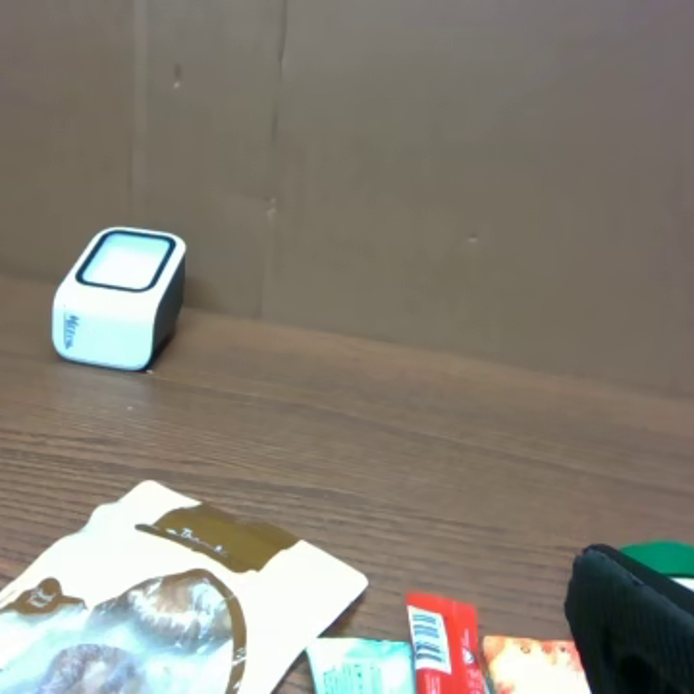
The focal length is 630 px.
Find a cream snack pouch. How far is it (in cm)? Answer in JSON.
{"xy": [176, 600], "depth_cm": 28.3}
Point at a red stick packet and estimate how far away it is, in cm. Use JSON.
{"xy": [442, 617], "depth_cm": 27.8}
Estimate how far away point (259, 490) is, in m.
0.399
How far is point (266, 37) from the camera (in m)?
0.548
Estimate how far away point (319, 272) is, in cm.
61.8
